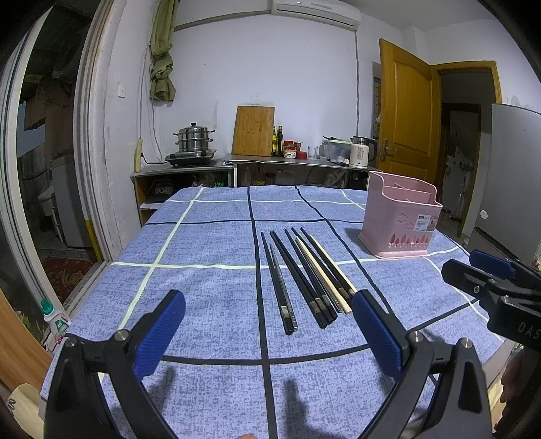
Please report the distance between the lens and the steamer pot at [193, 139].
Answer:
4.4 ft
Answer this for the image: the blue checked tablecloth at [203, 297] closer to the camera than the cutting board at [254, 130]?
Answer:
yes
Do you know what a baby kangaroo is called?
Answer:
A joey.
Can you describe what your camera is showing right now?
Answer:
I see a room with a table covered in a blue cloth, with a group of dark and light sticks and a pink basket on it, and a counter with kitchen items along the back wall.
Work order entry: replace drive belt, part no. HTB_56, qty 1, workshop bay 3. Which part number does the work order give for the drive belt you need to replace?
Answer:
The part number is HTB_56.
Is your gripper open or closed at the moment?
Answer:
My gripper is open.
